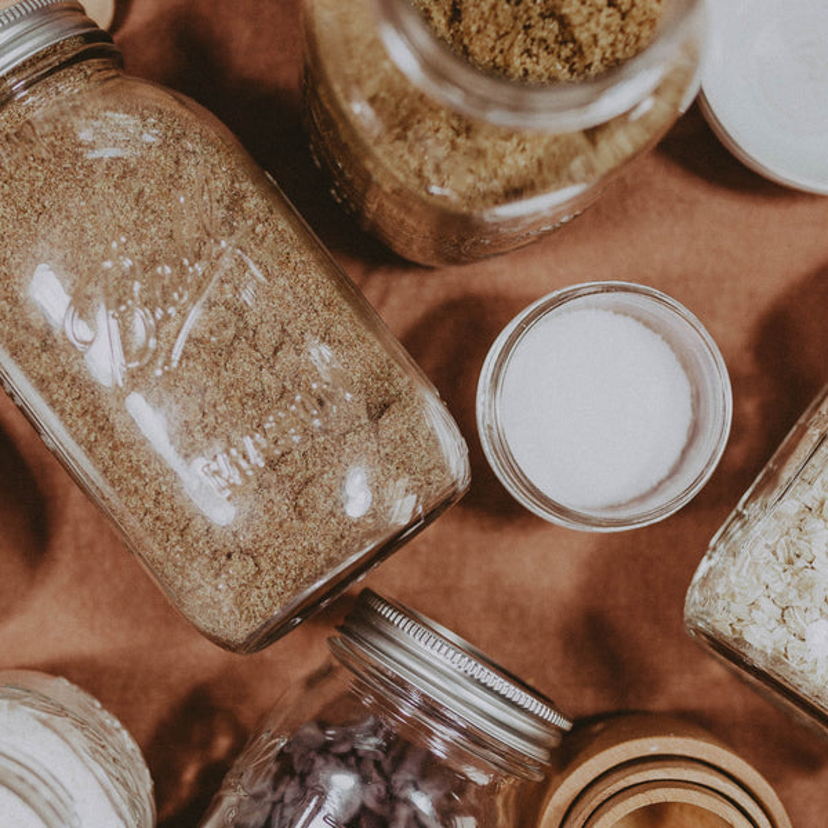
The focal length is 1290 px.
| range to the small glass jar of white sugar at pixel column 605, row 406 (metres) | 0.382 |
| range to the metal canning lid at pixel column 456, row 675 (metres) | 0.345 |
| range to the jar mouth opening at pixel column 700, row 392 (metres) | 0.386 |
| range to the point at column 475, row 153 (metres) | 0.307 |
